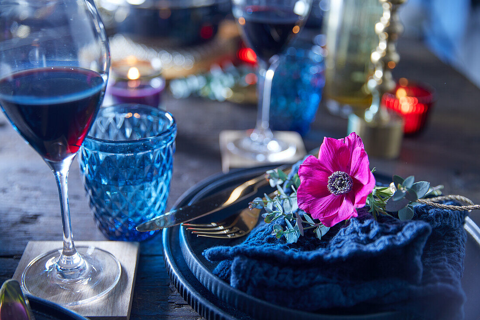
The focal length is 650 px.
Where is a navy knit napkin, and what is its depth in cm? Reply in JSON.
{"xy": [357, 266], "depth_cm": 47.1}
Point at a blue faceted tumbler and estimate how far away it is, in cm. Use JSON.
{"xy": [128, 167], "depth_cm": 57.3}
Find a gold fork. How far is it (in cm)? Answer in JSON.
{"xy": [227, 225], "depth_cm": 56.7}
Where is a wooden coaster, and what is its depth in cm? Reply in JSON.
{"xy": [250, 162], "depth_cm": 75.5}
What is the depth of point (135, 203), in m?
0.584
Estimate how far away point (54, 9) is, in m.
0.475
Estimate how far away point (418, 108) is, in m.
0.830
